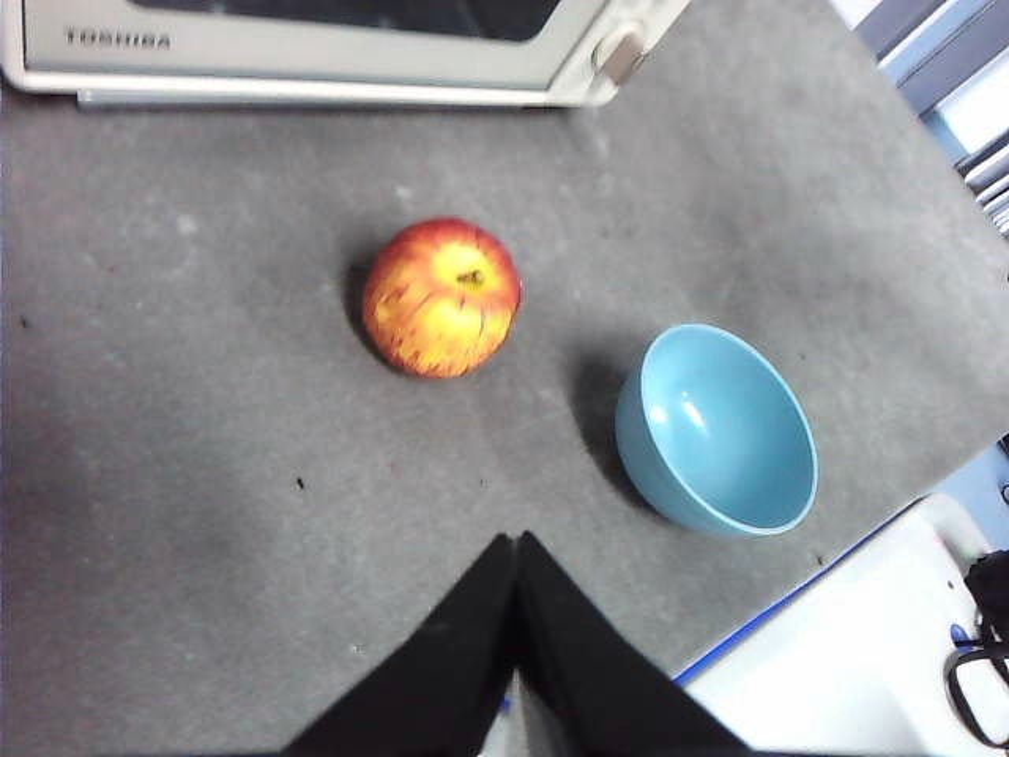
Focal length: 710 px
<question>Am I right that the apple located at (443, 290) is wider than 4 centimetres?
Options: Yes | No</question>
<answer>Yes</answer>
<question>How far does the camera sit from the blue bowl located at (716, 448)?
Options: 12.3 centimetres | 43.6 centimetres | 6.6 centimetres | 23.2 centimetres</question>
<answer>43.6 centimetres</answer>
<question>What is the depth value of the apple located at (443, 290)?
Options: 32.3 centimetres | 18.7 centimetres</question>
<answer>32.3 centimetres</answer>
